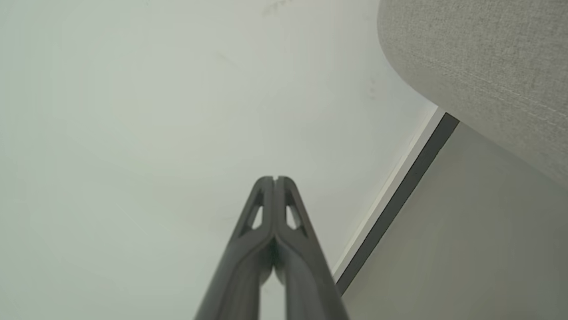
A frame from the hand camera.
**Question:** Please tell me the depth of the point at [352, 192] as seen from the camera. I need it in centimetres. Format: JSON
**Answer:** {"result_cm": 72.3}

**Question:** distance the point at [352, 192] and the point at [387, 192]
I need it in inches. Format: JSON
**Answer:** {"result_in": 3.1}

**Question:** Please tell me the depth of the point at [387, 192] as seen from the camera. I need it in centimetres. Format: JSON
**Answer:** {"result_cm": 72.8}

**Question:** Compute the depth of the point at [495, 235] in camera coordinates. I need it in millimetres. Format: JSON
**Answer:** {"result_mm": 535}

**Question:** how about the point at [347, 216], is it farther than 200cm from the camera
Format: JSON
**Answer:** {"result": false}

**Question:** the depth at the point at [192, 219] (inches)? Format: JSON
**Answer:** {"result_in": 27.4}

